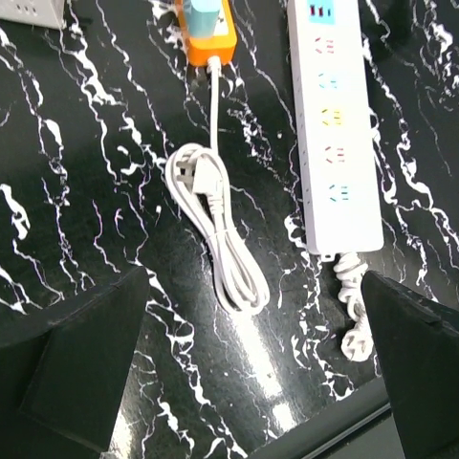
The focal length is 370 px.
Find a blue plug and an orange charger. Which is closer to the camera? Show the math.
Blue plug: pixel (200, 16), depth ≈ 34.0 cm
Orange charger: pixel (219, 45), depth ≈ 37.7 cm
Comparison: 34.0 < 37.7
Closer to the camera: blue plug
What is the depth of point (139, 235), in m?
0.36
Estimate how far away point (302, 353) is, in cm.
39.1
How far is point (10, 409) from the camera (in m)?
0.07
